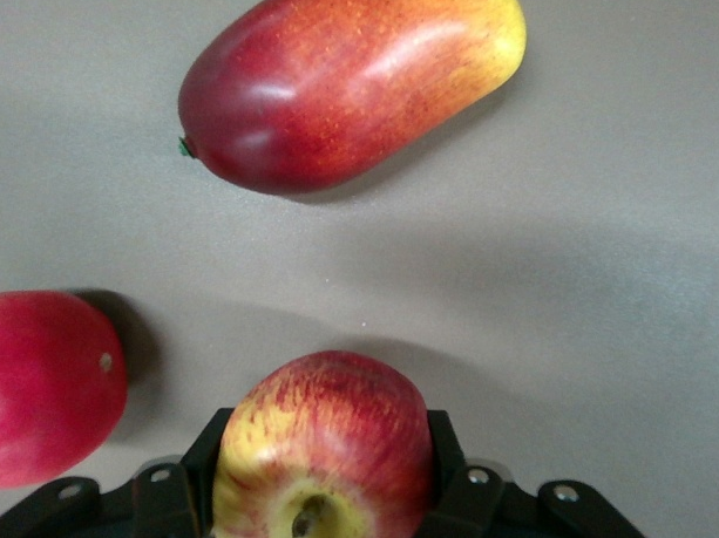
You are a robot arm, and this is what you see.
distant one of point x=365, y=292, the apple near x=324, y=450: Point x=365, y=292
depth of point x=419, y=327: 0.197 meters
point x=637, y=509 depth estimate: 0.195 meters
Euclidean distance point x=419, y=327 to the apple near x=324, y=450: 0.091 meters
camera depth of point x=9, y=76: 0.205 meters
point x=34, y=103 depth: 0.205 meters
farthest of point x=241, y=292 and point x=245, y=161: Point x=241, y=292
line length point x=245, y=161 to point x=34, y=103: 0.127 meters
